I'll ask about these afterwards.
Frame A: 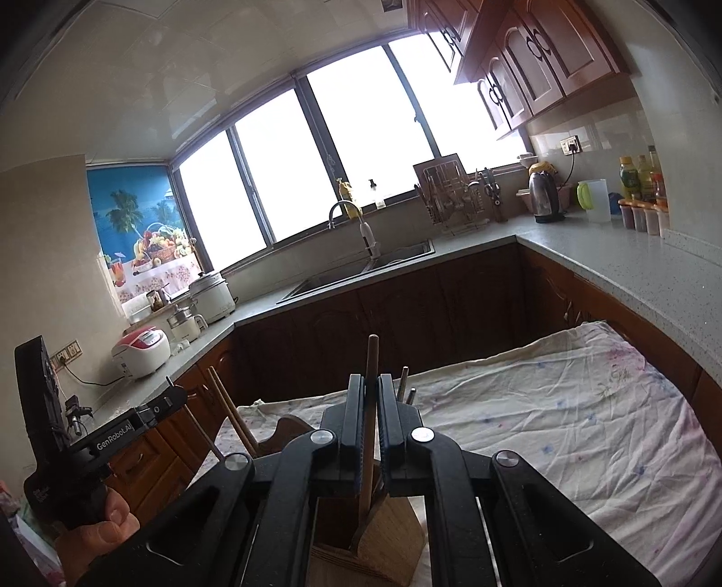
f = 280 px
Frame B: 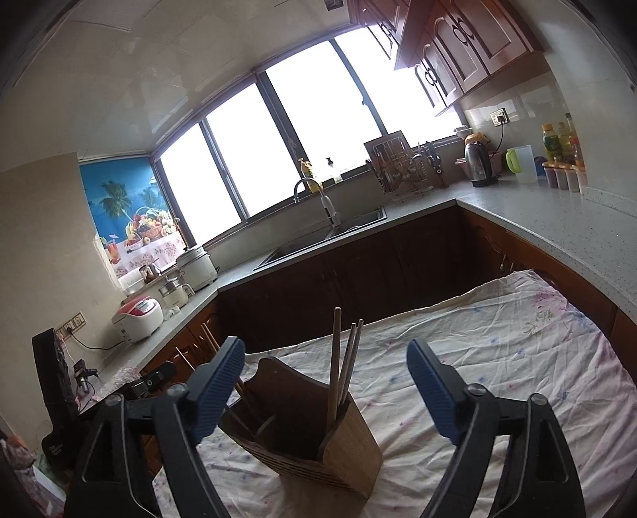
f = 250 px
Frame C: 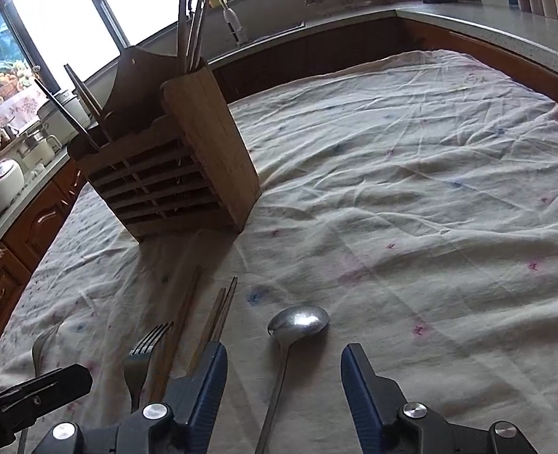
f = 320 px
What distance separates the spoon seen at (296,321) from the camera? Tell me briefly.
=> Around 0.18 m.
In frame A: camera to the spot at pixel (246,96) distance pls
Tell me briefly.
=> About 1.49 m.
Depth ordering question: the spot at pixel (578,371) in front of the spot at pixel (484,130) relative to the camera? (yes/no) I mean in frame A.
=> yes
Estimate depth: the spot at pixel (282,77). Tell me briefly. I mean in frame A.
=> Estimated at 1.42 m.
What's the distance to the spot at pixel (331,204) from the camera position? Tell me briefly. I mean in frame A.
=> 1.81 m or so.
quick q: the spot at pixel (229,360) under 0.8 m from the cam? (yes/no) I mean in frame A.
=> no
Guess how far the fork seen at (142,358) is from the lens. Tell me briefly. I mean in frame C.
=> Somewhere near 0.19 m.
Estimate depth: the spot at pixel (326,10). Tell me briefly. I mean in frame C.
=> About 1.29 m from the camera.
